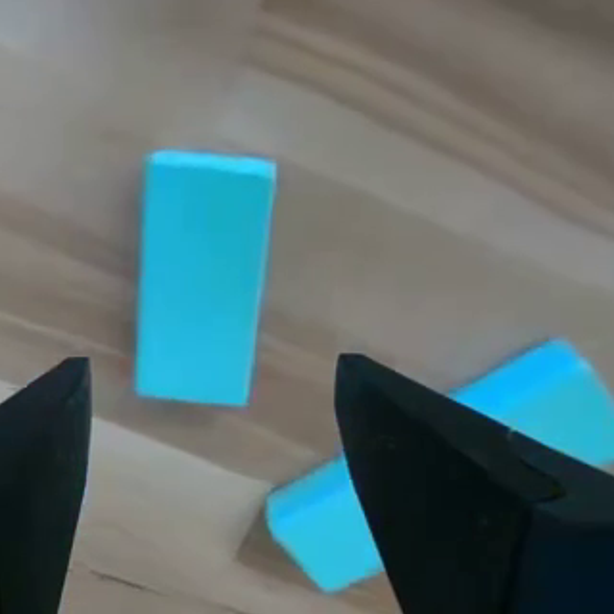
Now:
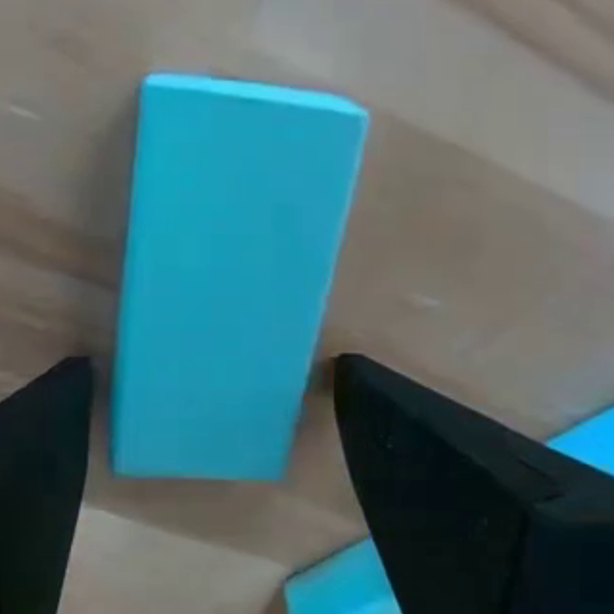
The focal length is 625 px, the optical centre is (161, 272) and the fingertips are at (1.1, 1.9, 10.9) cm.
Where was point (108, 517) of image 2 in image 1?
[133, 436]
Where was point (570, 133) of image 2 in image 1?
[430, 179]
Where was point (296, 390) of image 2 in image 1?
[250, 347]
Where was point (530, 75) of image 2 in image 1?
[397, 145]
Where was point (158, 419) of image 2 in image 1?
[158, 357]
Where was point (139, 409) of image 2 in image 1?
[146, 351]
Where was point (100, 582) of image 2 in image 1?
[127, 489]
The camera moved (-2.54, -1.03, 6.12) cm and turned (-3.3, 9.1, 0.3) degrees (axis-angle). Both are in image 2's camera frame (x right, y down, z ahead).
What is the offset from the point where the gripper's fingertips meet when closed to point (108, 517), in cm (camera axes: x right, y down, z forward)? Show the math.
Match in image 1: (133, 436)
Lens distortion: small
With the camera's turn undone = (133, 436) rotated by (3.3, -9.1, -0.3) degrees = (34, 401)
Parallax in y = 401 - 517 = -116 px
Pixels from centre = 401 - 272 = 129 px
Depth = (focal length * move down - pixels from centre * move ahead) / parallax = (625 * (-1.03) - 129 * 6.12) / (-116) = (-643.75 - 789.48) / (-116) = -1433.23 / (-116) = 12.4 cm
Right of the camera = (x - centre x) * depth / focal length = (108 - 161) * 12.4 / 625 = -1.1 cm
Down from the camera = (y - centre y) * depth / focal length = (517 - 272) * 12.4 / 625 = 4.9 cm
From the fingertips = (right, down, depth) - fingertips = (-1.1, 4.9, 12.4) - (1.1, 1.9, 10.9) = (-2.2, 3.0, 1.5) cm
Between the fingers? no
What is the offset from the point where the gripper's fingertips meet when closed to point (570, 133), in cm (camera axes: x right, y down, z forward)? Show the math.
Match in image 1: (430, 179)
Lens distortion: small
With the camera's turn undone = (430, 179) rotated by (3.3, -9.1, -0.3) degrees = (320, 147)
Parallax in x = 320 - 570 = -250 px
Pixels from centre = 320 - 161 = 159 px
Depth = (focal length * move right - pixels from centre * move ahead) / parallax = (625 * (-2.54) - 159 * 6.12) / (-250) = (-1587.5 - 973.08) / (-250) = -2560.58 / (-250) = 10.2 cm
Right of the camera = (x - centre x) * depth / focal length = (570 - 161) * 10.2 / 625 = 6.7 cm
Down from the camera = (y - centre y) * depth / focal length = (133 - 272) * 10.2 / 625 = -2.3 cm
From the fingertips = (right, down, depth) - fingertips = (6.7, -2.3, 10.2) - (1.1, 1.9, 10.9) = (5.6, -4.2, -0.7) cm
Between the fingers? no
